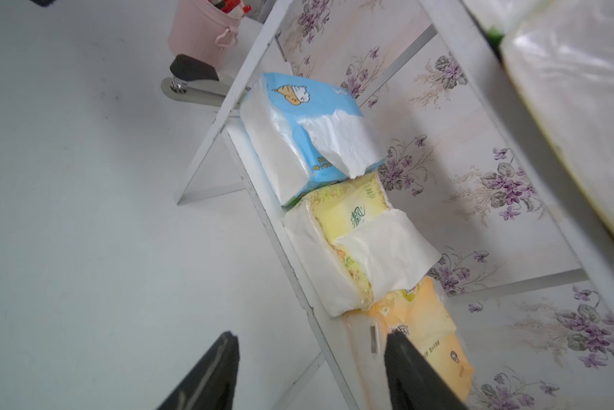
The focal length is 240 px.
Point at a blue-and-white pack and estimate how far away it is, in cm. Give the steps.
Pixel: (314, 139)
Endpoints: (287, 75), (334, 182)
Apparent size = sqrt((334 - 287)**2 + (182 - 75)**2) = 117 px
Physical size ~ 10.6 cm
Depth = focal length * physical size / apparent size = 240 * 10.6 / 117 = 21.7 cm
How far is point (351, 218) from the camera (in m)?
0.22
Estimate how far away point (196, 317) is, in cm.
29.1
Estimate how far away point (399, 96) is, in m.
0.52
